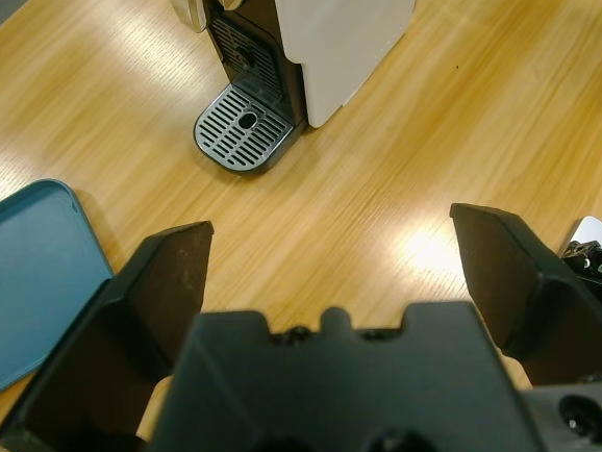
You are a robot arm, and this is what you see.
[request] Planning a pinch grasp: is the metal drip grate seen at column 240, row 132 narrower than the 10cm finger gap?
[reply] Yes.
